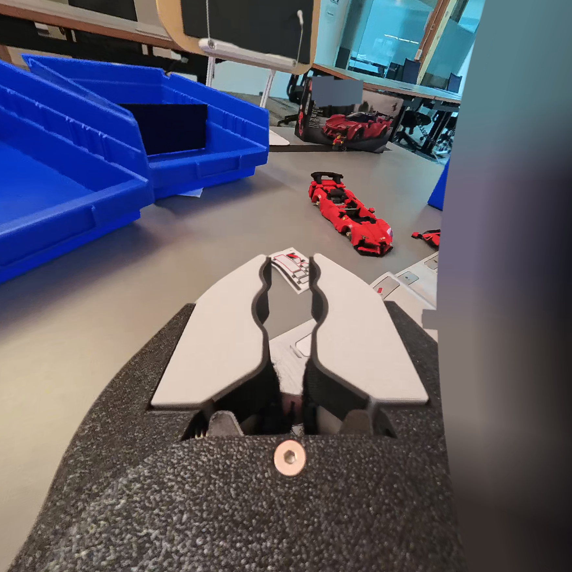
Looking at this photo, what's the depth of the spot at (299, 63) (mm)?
Approx. 576 mm

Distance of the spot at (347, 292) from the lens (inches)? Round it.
Approx. 4 in

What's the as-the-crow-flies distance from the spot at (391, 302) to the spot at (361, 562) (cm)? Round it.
Approx. 7 cm

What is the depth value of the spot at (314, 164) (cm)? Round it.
Approx. 59 cm

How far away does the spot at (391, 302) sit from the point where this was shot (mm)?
Approx. 94 mm

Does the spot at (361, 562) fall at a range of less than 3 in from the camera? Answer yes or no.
Yes

